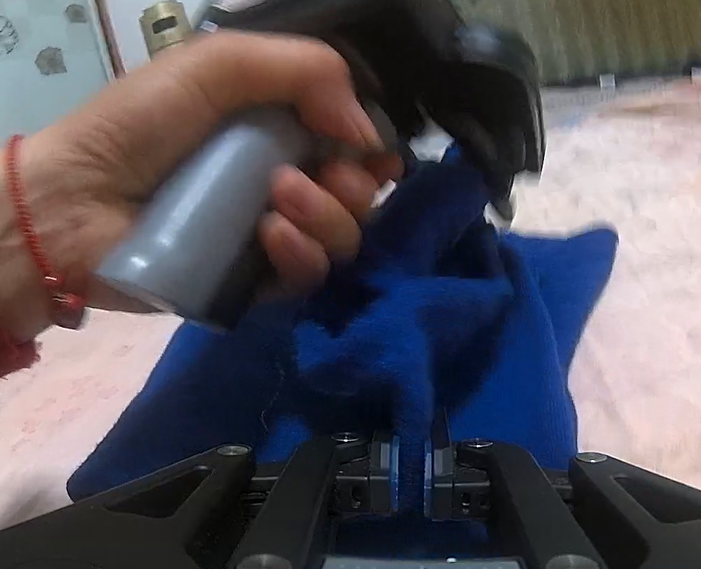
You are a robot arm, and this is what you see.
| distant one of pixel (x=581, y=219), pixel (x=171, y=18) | Pixel (x=171, y=18) |
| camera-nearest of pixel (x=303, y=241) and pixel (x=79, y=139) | Pixel (x=79, y=139) |
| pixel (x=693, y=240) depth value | 10.1 inches |
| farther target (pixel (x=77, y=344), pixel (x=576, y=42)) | Pixel (x=576, y=42) |
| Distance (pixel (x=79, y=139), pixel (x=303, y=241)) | 2.9 inches |
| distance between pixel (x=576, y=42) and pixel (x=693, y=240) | 51.1 inches |
